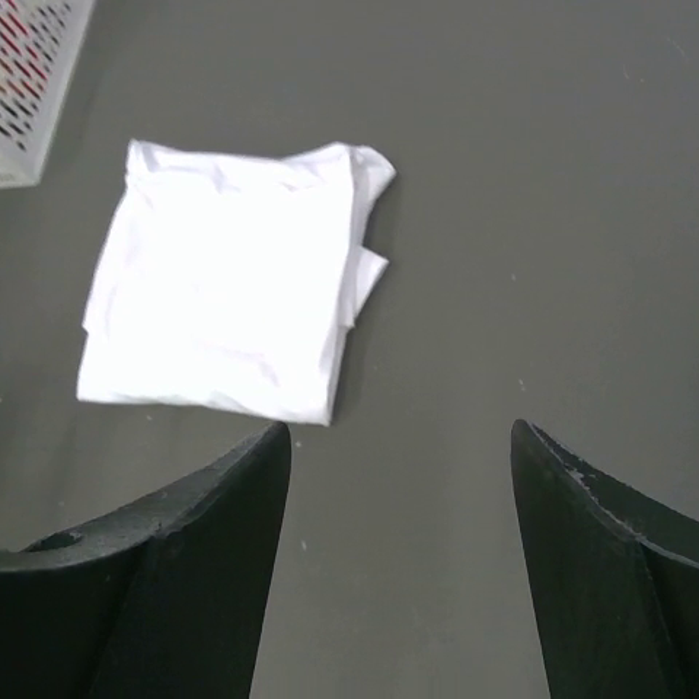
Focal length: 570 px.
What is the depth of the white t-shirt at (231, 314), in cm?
46.6
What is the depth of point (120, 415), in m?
0.456
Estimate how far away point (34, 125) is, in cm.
55.6
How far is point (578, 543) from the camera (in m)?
0.091
